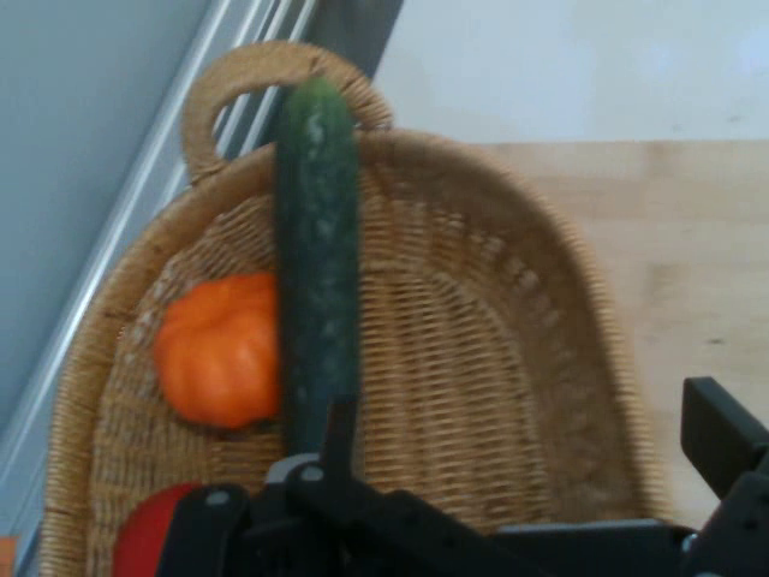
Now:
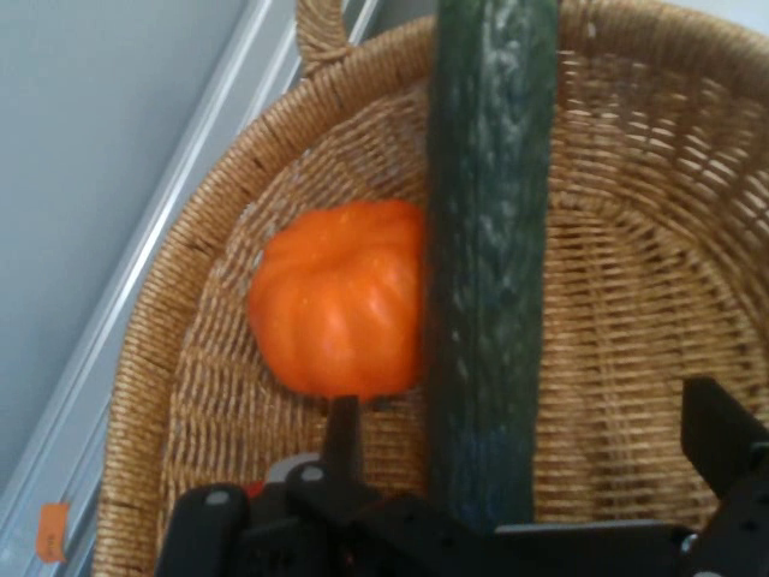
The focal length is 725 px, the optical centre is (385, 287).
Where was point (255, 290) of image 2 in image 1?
[157, 346]
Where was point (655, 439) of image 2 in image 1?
[456, 437]
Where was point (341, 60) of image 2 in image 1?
[217, 172]
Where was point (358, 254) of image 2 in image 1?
[233, 315]
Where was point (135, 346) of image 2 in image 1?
[65, 393]
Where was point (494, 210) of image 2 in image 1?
[316, 282]
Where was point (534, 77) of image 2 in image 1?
[340, 190]
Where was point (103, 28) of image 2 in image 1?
[37, 134]
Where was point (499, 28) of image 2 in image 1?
[311, 160]
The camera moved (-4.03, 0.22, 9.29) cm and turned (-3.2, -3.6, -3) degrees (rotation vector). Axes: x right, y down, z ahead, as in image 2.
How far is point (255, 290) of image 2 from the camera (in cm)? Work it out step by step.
In image 1: (157, 346)
Lens distortion: small
Without the rotation = (157, 346) rotated by (3.2, 3.6, 3) degrees = (205, 294)
Parallax in x = 205 − 255 = -50 px
Pixels from centre = 205 − 385 = -180 px
Depth = (focal length × move right − pixels from centre × move ahead) / parallax = (725 × (-4.03) − (-180) × 9.29) / (-50) = (-2921.75 − (-1672.2)) / (-50) = -1249.55 / (-50) = 25.0 cm
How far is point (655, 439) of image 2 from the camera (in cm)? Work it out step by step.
In image 1: (456, 437)
Lens distortion: small
Without the rotation = (456, 437) rotated by (3.2, 3.6, 3) degrees = (494, 401)
Parallax in x = 494 − 655 = -161 px
Pixels from centre = 494 − 385 = 109 px
Depth = (focal length × move right − pixels from centre × move ahead) / parallax = (725 × (-4.03) − 109 × 9.29) / (-161) = (-2921.75 − 1012.61) / (-161) = -3934.36 / (-161) = 24.4 cm
